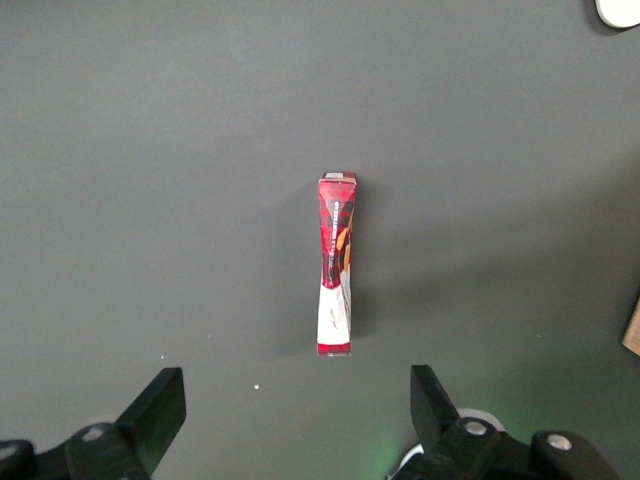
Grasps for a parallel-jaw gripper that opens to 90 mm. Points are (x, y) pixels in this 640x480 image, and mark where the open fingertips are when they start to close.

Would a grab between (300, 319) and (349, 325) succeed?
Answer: No

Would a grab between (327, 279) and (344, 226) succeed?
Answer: No

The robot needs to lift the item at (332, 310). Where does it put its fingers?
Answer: [[313, 267], [353, 267]]

